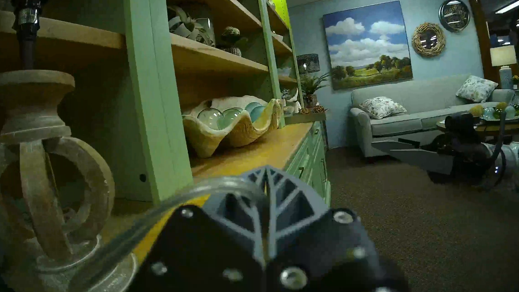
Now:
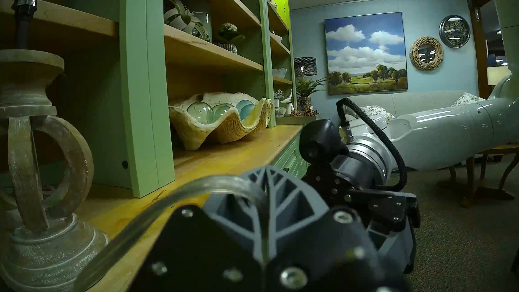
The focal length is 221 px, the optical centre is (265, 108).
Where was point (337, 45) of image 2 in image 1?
[338, 39]
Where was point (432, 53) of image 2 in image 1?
[433, 38]
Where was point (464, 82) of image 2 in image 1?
[468, 65]
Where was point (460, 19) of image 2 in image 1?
[459, 2]
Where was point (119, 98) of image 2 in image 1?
[132, 112]
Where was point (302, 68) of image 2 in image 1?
[305, 65]
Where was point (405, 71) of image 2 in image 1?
[408, 59]
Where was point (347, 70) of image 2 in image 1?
[350, 63]
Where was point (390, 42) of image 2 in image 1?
[391, 31]
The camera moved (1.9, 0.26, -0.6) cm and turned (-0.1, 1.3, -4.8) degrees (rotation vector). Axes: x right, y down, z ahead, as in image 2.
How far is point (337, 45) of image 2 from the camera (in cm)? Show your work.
Same point in image 1: (338, 39)
Lens distortion: small
Without the rotation = (338, 39) rotated by (0.1, -1.3, 4.8) degrees = (338, 45)
Parallax in x = 338 - 337 = 1 px, too small to triangulate
Estimated depth ~ 333.2 cm
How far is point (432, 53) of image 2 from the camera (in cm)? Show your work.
Same point in image 1: (433, 38)
Lens distortion: too large to triangulate
Estimated depth ~ 299.9 cm
